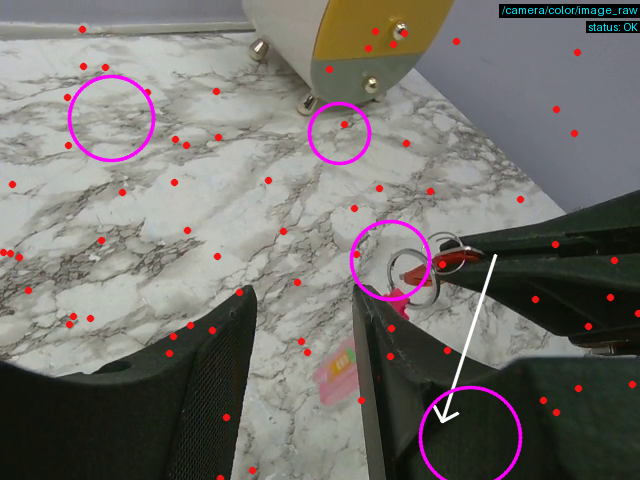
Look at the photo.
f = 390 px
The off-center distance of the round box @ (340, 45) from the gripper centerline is 3.0 cm right.
